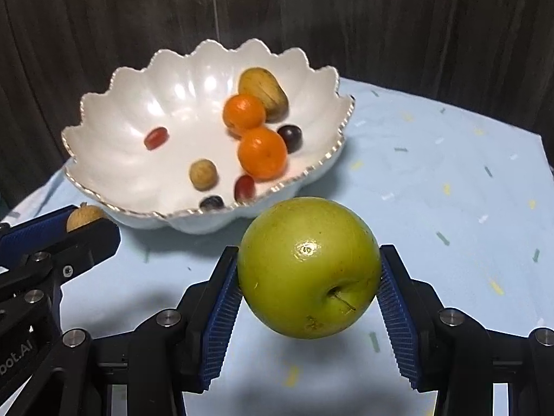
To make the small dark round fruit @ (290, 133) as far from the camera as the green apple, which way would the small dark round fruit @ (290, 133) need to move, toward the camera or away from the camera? toward the camera
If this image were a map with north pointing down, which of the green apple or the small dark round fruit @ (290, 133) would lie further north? the green apple
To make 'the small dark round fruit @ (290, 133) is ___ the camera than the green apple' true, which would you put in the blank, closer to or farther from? farther from
